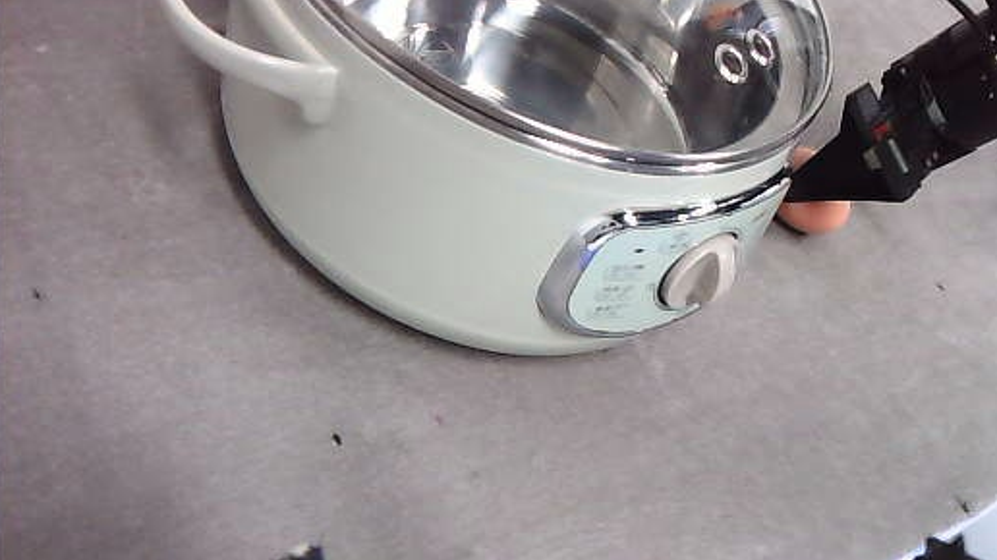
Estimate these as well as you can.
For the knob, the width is 0.034 m.
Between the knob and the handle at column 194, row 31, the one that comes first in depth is the handle.
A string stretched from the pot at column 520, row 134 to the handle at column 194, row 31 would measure 0.104 m.
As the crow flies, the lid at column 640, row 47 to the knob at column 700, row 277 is 0.167 m.
